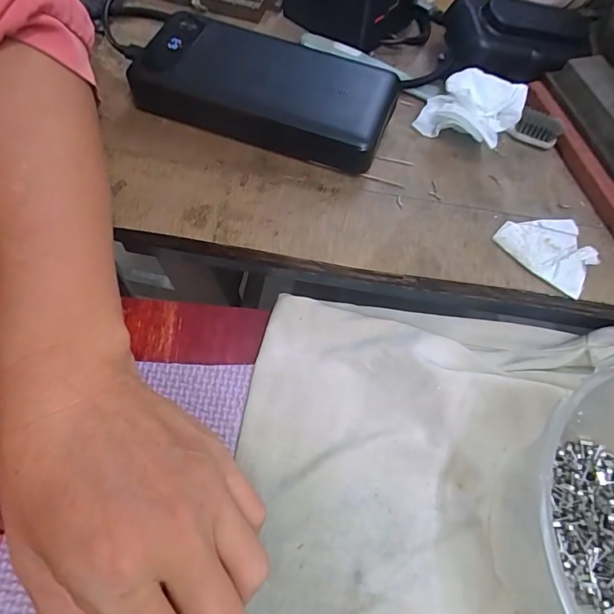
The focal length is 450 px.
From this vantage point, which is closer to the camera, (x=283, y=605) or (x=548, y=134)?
(x=283, y=605)

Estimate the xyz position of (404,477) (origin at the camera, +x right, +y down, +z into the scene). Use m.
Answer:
(0.047, 0.082, 0.216)

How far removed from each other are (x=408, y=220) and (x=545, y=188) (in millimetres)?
92

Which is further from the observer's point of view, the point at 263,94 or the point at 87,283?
the point at 263,94

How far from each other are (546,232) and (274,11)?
0.842 ft

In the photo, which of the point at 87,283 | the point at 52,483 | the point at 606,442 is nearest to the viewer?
the point at 52,483

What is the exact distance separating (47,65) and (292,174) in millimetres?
132

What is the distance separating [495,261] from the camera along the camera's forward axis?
0.250 m

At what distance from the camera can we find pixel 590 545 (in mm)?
215

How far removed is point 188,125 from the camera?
28.0 cm

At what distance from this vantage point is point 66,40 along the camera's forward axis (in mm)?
219

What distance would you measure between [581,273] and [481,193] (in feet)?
0.238

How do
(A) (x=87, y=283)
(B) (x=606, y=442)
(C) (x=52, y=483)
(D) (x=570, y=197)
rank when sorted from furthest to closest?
(D) (x=570, y=197), (B) (x=606, y=442), (A) (x=87, y=283), (C) (x=52, y=483)

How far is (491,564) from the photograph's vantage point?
210mm

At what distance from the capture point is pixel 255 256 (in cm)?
25.0

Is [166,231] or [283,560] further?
[166,231]

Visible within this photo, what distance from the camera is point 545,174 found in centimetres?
28.0

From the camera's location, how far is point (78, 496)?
0.142m

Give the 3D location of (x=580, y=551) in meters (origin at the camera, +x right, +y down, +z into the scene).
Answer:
(0.132, 0.118, 0.214)

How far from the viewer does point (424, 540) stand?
0.205 m

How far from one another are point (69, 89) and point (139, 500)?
196 millimetres

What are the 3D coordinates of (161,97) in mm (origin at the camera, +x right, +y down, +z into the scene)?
(-88, -126, 269)

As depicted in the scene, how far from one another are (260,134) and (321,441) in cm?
17.9
